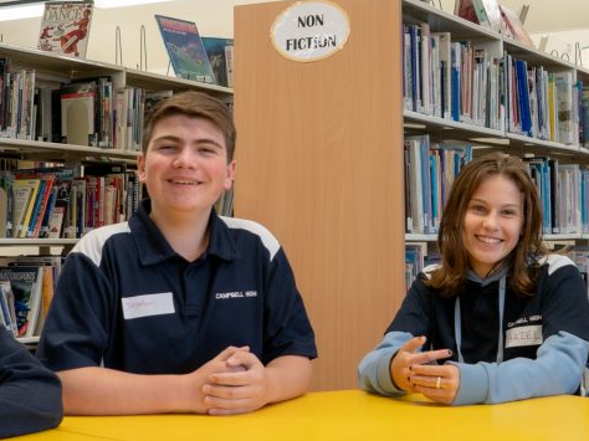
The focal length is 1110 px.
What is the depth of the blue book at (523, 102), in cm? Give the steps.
Opposite edges: (519, 60), (526, 134)
True span ≈ 32.1 cm
Span in the image = √((526 - 519)² + (134 - 60)²) = 74 px
Depth = focal length × true span / span in the image = 1110 × 32.1 / 74 = 481.5 cm
